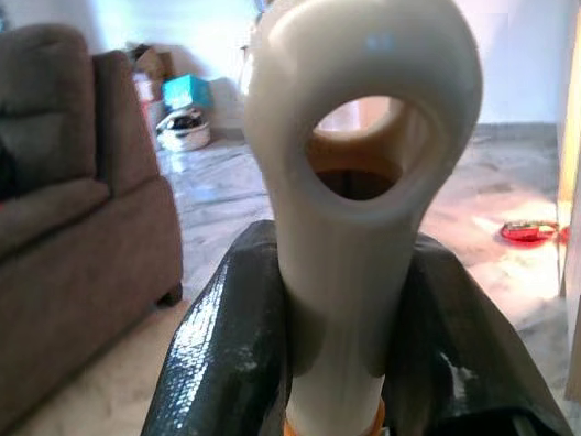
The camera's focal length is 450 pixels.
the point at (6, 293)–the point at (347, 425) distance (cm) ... 103
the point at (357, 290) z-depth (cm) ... 7
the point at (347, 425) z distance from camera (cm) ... 9
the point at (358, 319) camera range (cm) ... 7
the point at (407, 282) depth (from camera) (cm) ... 8
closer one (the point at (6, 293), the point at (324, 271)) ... point at (324, 271)
